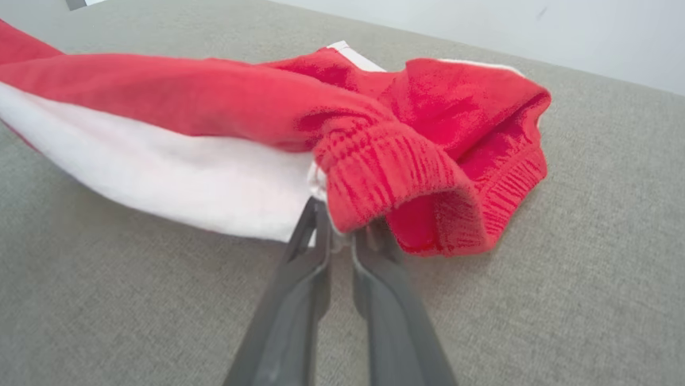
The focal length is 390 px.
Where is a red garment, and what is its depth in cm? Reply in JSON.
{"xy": [431, 116], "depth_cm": 19.7}
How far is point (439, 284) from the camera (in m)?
0.177
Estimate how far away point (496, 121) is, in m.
0.199
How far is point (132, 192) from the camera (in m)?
0.153
